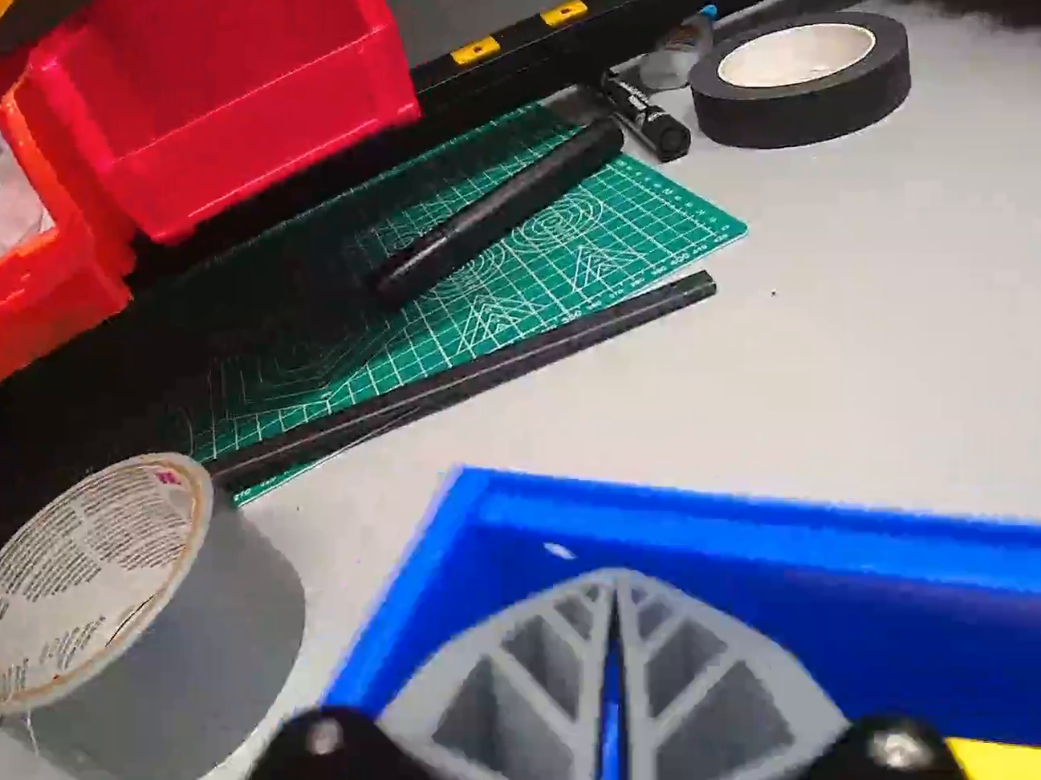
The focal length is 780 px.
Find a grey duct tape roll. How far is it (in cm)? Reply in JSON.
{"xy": [144, 664], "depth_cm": 17.4}
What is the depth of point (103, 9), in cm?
28.9
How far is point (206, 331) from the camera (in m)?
0.388
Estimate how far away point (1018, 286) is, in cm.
25.0
